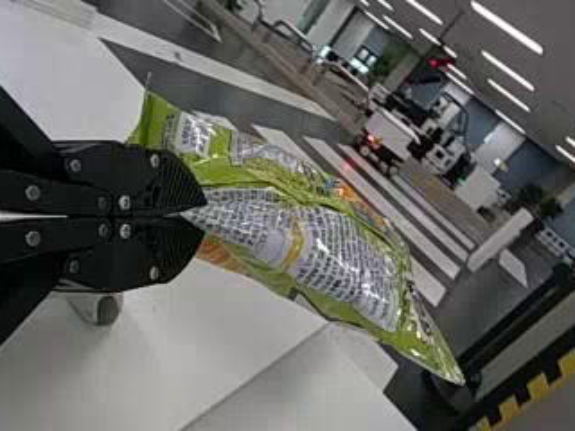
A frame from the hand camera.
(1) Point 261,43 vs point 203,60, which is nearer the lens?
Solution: point 203,60
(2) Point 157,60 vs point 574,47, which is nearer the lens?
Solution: point 157,60
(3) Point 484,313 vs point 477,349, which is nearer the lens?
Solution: point 477,349
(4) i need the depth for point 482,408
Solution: roughly 4.0 ft
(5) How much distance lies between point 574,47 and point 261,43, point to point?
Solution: roughly 16.6 ft
